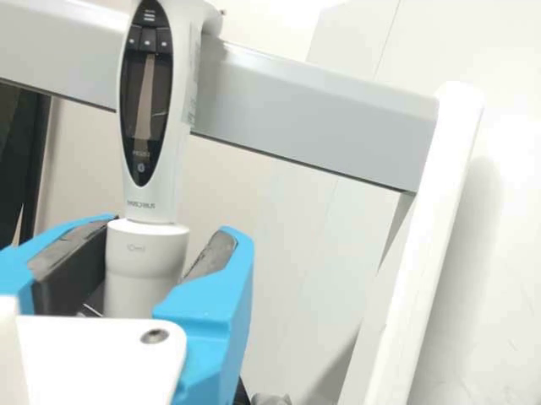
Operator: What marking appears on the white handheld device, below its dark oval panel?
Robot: Small dark printed lettering appears below the panel.
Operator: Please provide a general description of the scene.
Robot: A white handheld device with a dark oval display panel stands between the blue and black jaws of a gripper. Behind it are a wide light grey crossbar and a white upright post, set against pale surfaces. A dark area with a frame-like edge is visible at the left side.
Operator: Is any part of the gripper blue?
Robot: Yes, it is.
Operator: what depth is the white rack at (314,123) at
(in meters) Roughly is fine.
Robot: Around 0.19m.
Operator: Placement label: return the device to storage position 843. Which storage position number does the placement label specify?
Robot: The placement label specifies storage position 843.
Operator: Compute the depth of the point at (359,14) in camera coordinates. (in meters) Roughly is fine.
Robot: Around 0.36m.
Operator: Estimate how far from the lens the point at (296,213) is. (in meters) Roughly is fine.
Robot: Around 0.40m.
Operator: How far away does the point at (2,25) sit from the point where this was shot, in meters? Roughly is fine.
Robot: Around 0.19m.
